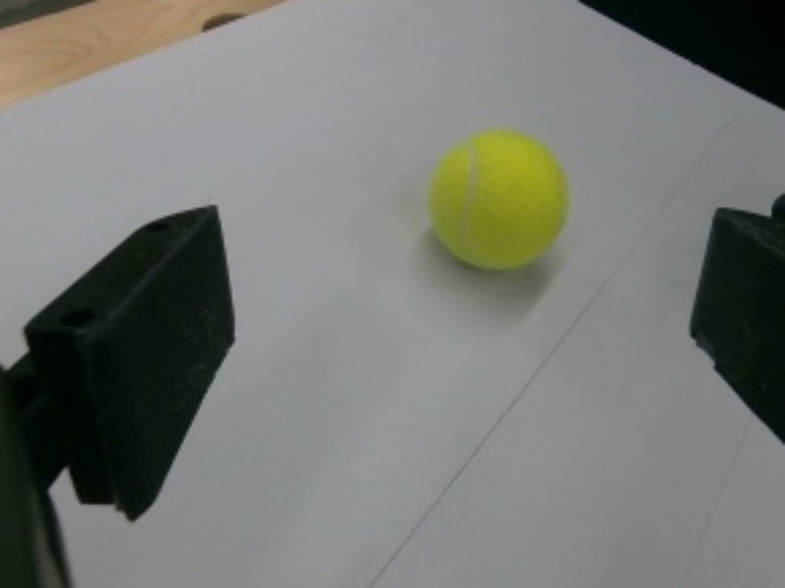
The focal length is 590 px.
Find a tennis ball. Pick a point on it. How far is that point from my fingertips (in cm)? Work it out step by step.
Where the fingertips would meet: pixel (452, 266), depth ≈ 10.8 cm
Tennis ball: pixel (500, 190), depth ≈ 25.6 cm
Forward = object depth - fingertip depth = 25.6 - 10.8 = 14.8 cm
Right of the fingertips ≈ 2.8 cm
Down from the fingertips ≈ -4.0 cm
Distance = √(forward² + right² + down²) = √(14.8² + 2.8² + (-4.0)²) = 15.6 cm
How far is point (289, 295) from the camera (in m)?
0.271
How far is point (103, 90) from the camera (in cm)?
33.6
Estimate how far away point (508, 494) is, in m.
0.232
